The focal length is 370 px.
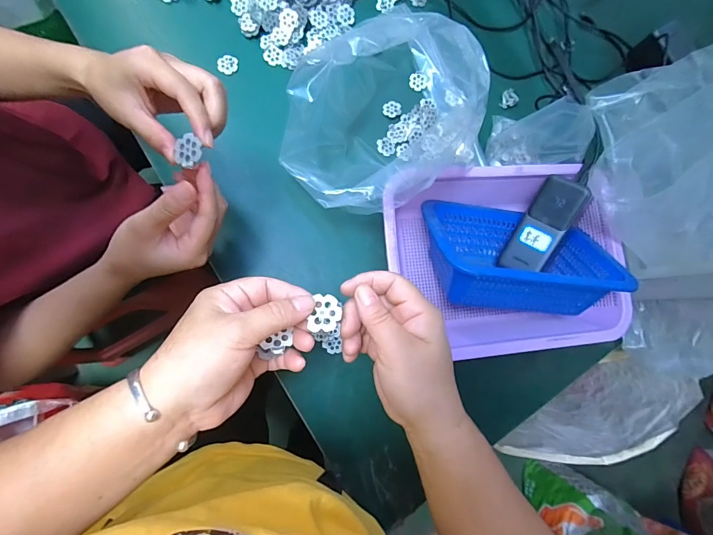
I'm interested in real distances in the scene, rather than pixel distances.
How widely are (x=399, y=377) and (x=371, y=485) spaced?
0.953ft

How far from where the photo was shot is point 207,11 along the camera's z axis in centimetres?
49.9

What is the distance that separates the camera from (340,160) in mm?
488

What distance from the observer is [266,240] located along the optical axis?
18.93 inches

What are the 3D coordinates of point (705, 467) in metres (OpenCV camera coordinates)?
(1.093, 0.624, 1.167)

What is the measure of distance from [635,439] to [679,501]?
86.9 cm

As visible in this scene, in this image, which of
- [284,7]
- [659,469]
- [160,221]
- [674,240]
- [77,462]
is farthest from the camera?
[659,469]

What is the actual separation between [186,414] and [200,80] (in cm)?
23.5

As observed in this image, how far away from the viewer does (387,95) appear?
1.720 ft

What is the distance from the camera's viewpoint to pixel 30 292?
0.366m

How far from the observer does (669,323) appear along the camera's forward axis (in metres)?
0.476

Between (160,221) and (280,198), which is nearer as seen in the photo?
(160,221)

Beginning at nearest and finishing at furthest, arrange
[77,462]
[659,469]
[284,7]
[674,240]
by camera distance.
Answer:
[77,462]
[674,240]
[284,7]
[659,469]

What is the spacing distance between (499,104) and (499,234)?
0.661ft

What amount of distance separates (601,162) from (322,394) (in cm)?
44.1

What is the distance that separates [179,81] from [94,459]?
0.807 feet

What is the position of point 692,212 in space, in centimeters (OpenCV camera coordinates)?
(38.4, -6.3, 42.7)

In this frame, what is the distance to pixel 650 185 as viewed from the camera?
43.4cm

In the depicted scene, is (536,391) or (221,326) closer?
(221,326)

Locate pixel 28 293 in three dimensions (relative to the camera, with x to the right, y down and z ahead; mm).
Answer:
(-320, 26, 364)

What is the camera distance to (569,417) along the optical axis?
773 mm

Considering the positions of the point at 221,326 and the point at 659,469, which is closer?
the point at 221,326

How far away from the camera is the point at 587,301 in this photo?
43.5cm
